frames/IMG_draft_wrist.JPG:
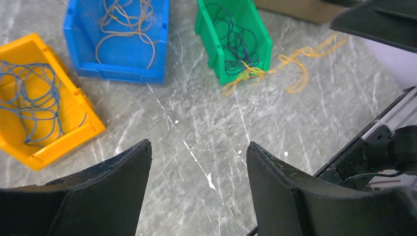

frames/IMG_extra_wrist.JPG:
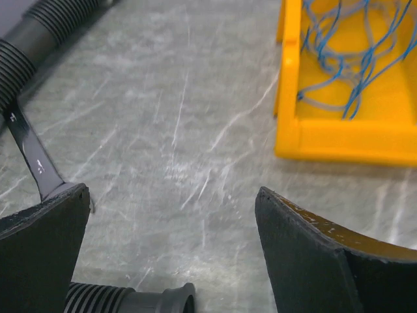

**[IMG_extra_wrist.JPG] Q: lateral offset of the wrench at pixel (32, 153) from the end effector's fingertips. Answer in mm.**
140 millimeters left, roughly.

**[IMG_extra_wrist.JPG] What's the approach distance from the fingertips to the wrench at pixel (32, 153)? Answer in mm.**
90 millimeters more.

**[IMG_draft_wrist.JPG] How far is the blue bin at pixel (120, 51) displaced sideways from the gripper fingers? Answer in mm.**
Around 175 millimeters left.

